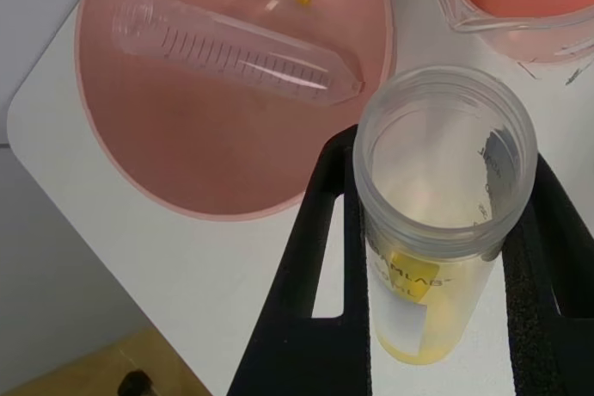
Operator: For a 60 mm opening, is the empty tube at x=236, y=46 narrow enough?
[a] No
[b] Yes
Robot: b
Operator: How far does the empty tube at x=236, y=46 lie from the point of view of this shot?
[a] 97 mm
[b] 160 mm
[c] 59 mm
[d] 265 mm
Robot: d
